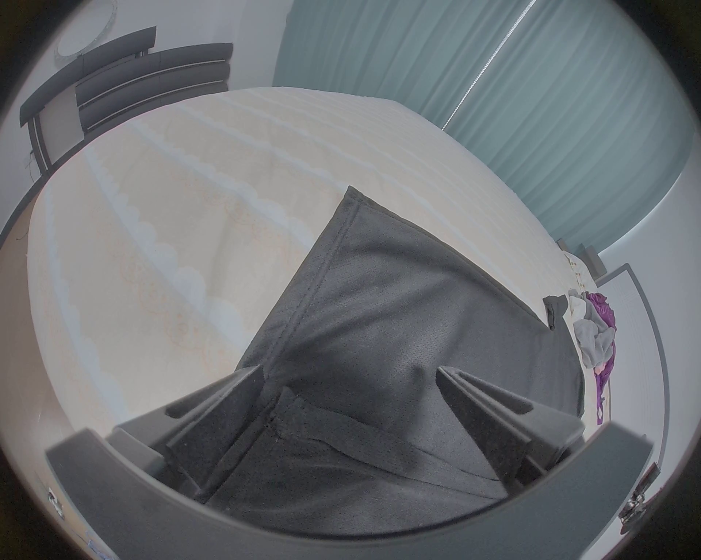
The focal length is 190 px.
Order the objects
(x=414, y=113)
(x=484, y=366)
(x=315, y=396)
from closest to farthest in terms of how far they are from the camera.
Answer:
1. (x=315, y=396)
2. (x=484, y=366)
3. (x=414, y=113)

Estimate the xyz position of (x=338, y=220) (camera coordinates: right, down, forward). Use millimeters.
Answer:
(-9, -47, 148)

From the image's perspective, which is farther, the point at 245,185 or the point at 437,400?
the point at 245,185

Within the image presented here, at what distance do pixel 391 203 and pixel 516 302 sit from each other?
213mm

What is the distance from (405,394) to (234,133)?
0.310 meters

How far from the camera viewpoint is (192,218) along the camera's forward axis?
0.106 m

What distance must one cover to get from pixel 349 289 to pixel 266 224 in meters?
0.075

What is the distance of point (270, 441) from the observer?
6.7 centimetres

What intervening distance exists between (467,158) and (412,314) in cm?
85.4

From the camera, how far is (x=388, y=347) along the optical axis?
0.112 meters

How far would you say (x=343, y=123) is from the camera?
0.948 ft

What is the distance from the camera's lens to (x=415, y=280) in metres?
0.148

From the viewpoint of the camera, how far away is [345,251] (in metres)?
0.135

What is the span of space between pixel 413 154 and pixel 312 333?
0.392m

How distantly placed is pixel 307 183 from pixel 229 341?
0.146m

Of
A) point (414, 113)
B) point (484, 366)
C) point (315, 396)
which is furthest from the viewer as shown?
point (414, 113)

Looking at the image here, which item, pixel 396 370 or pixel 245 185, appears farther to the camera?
pixel 245 185

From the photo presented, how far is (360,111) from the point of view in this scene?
396 millimetres

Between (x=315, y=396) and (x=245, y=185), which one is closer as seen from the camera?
(x=315, y=396)

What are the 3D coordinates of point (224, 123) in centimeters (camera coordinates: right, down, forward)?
(-16.6, -20.7, 17.7)

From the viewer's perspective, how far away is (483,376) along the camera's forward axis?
13.0 centimetres

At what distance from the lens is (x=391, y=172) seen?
0.239 metres

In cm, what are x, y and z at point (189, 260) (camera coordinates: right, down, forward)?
(-9.8, -1.2, 9.4)
